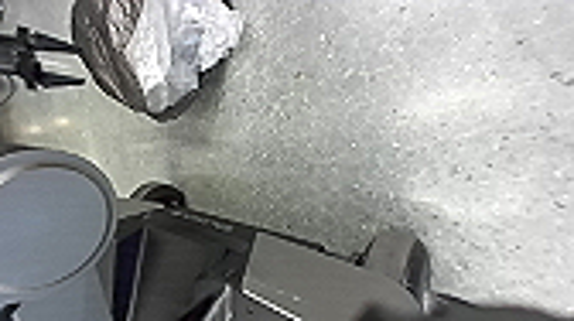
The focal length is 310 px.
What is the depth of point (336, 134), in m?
0.54
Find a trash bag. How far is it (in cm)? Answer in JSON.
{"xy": [155, 42], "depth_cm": 53.8}
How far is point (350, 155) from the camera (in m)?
0.53
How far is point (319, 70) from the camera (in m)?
0.55
